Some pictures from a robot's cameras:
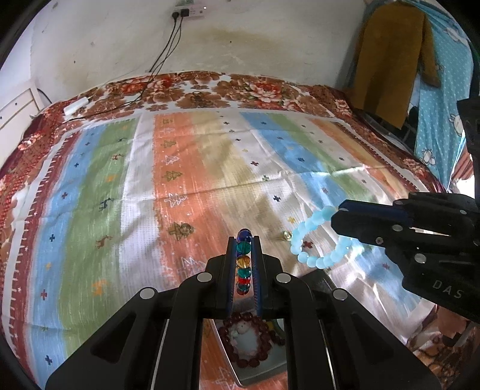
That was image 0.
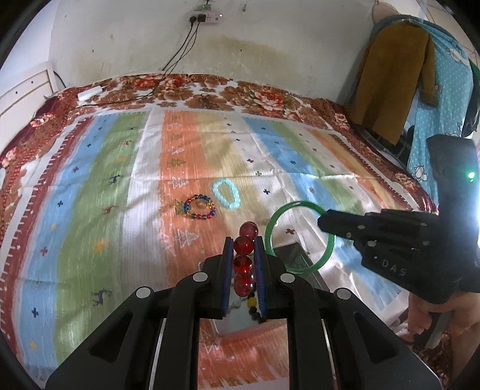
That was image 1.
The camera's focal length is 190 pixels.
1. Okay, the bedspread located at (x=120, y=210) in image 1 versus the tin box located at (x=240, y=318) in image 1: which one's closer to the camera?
the tin box
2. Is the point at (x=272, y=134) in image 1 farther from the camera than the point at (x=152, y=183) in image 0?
yep
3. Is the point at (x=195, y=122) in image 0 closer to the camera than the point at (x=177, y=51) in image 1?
yep
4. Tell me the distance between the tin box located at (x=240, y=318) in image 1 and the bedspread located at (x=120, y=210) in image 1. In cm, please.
about 26.9 centimetres
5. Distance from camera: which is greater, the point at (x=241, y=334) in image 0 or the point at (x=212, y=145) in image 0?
the point at (x=212, y=145) in image 0
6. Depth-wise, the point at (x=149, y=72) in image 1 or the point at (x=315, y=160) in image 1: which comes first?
the point at (x=315, y=160) in image 1
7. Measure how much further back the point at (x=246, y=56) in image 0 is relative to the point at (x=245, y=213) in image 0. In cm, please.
about 48.6 centimetres
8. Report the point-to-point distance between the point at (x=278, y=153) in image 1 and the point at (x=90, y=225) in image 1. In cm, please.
about 53.2 centimetres
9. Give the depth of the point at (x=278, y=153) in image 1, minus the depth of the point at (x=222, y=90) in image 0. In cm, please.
-22.6 centimetres
